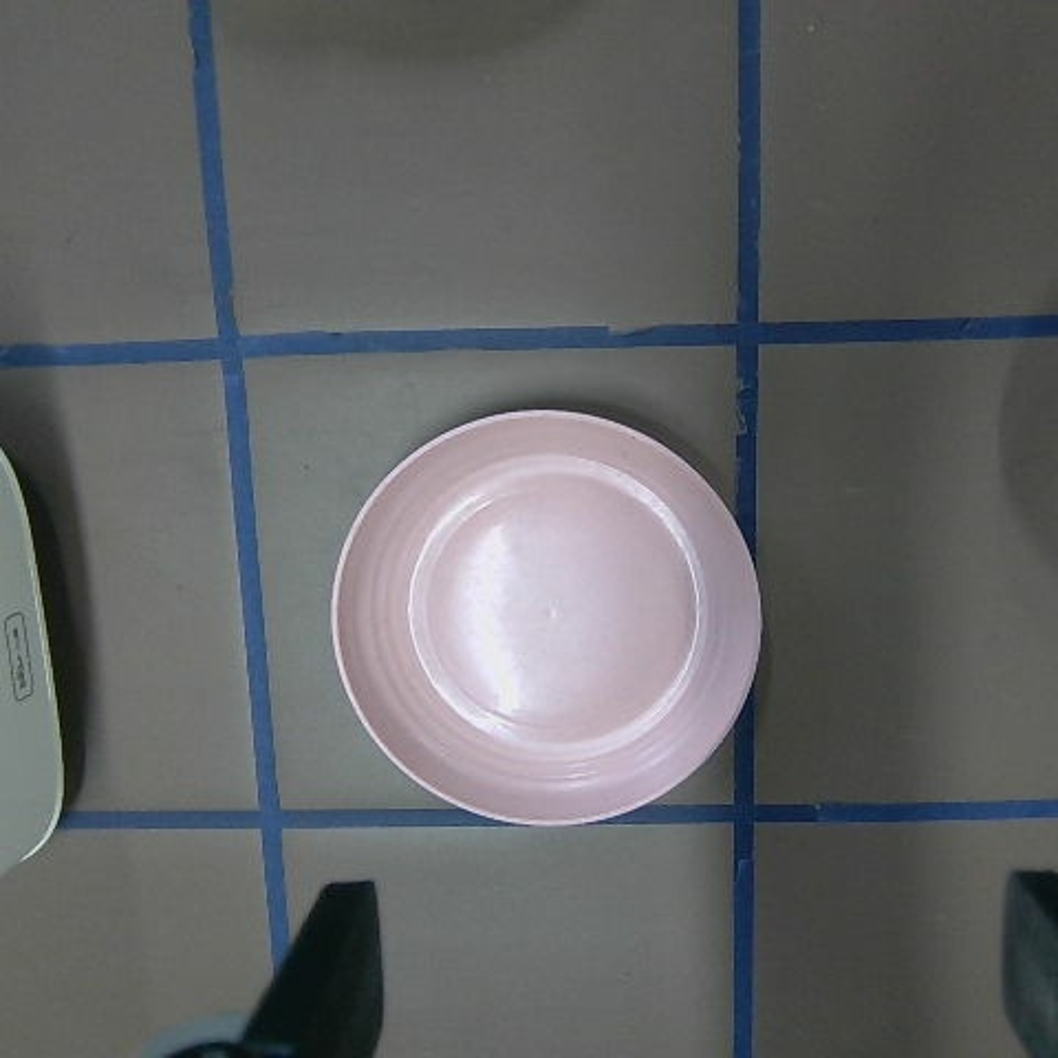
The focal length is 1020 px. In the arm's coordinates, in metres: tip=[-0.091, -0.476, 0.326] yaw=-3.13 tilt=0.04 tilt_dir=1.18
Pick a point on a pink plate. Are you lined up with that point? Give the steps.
Pink plate: pixel (547, 607)
Going straight down, the gripper lands at: (646, 548)
Offset right in the picture ≈ -0.048 m
Offset up in the picture ≈ -0.028 m
Picture right, in the arm's axes = (cos(yaw), sin(yaw)) = (cos(-3.13), sin(-3.13)) = (-1.000, -0.012)
Picture up, in the arm's axes = (-sin(yaw), cos(yaw)) = (0.012, -1.000)
Move = offset right · picture right + offset up · picture up = -0.048 · (-1.000, -0.012) + (-0.028) · (0.012, -1.000) = (0.048, 0.029) m
Target = tip + move = (-0.091, -0.476) + (0.048, 0.029) = (-0.043, -0.447) m
Length of the move = √(0.048² + 0.029²) = 0.056 m
Lined up (within 0.02 m)? 0.056 ≥ 0.02, so no
